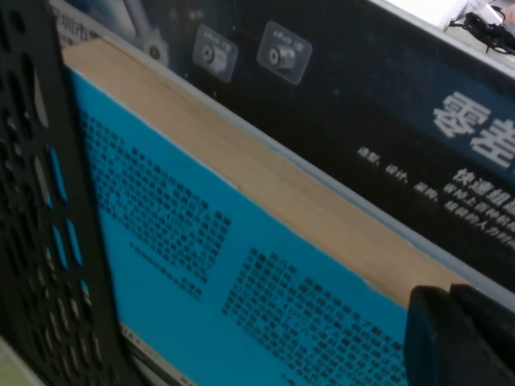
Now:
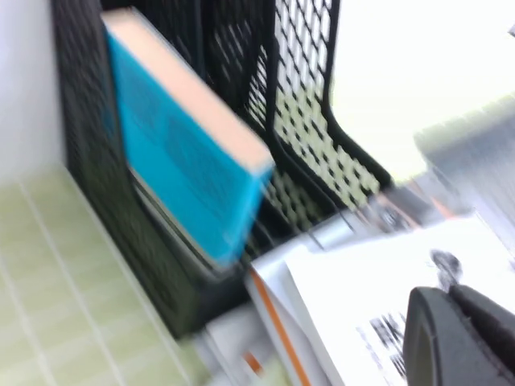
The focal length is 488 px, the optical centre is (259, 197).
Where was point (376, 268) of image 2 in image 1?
out of view
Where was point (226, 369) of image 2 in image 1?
out of view
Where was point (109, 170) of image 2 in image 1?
[49, 327]
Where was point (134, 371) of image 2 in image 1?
out of view
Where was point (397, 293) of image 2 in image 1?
out of view
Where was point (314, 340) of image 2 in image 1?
out of view
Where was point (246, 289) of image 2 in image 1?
out of view
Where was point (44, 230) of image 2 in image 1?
out of view
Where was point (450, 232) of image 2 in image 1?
out of view
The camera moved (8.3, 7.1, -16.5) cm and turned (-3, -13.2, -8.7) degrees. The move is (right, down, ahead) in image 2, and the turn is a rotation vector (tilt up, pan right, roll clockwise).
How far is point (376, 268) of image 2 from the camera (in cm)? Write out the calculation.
Same point in image 1: out of view, so can't triangulate
Depth ≈ 39.5 cm
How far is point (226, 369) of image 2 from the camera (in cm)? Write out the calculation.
Same point in image 1: out of view, so can't triangulate
Depth ≈ 42.0 cm
